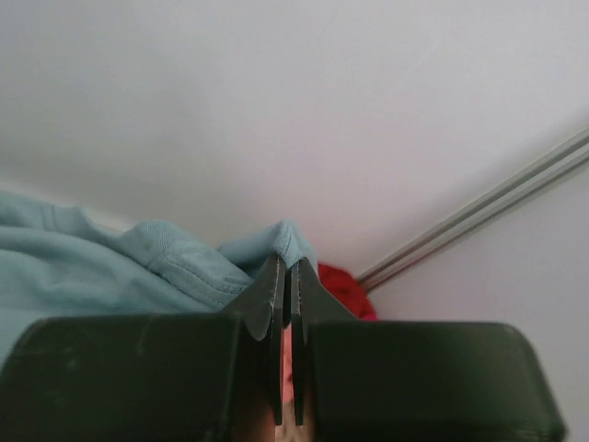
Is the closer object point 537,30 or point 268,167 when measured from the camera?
point 537,30

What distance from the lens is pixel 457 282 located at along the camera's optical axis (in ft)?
1.780

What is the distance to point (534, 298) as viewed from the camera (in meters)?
0.442

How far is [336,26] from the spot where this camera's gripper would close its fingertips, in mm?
285

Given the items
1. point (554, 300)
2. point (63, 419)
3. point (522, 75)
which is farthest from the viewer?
point (554, 300)

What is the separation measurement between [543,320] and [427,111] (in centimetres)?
28.4

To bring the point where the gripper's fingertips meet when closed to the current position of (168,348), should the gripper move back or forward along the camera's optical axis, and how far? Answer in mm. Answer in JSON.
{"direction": "back", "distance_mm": 117}

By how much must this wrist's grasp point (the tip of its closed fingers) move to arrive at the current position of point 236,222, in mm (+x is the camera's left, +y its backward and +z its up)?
(89, -404, 15)

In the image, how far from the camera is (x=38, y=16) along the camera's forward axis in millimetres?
325

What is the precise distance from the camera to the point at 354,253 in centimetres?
63.3

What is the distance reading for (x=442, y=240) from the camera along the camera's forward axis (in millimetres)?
572

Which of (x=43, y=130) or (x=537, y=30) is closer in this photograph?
(x=537, y=30)

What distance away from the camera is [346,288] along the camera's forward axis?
643 millimetres

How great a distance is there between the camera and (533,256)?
461mm

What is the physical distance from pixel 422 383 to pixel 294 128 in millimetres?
418

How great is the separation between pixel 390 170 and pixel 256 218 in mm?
209

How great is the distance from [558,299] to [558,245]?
0.221 feet

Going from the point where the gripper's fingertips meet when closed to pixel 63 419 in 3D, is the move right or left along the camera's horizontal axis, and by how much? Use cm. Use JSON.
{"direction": "left", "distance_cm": 1.6}

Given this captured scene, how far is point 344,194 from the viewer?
520mm

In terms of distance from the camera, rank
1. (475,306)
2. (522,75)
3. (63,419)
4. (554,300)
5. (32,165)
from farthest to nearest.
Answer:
(475,306) > (32,165) > (554,300) > (522,75) > (63,419)

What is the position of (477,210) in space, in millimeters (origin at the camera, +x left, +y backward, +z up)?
(-269, -533, 15)

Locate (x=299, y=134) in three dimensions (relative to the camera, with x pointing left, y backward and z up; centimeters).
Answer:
(-0.4, -43.8, 10.4)

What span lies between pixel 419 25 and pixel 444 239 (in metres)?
0.334

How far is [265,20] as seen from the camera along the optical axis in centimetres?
33.7

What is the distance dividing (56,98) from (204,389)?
0.459 m

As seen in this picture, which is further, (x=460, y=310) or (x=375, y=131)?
(x=460, y=310)

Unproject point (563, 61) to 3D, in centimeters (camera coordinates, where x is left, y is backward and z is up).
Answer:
(-28.5, -38.0, 17.0)
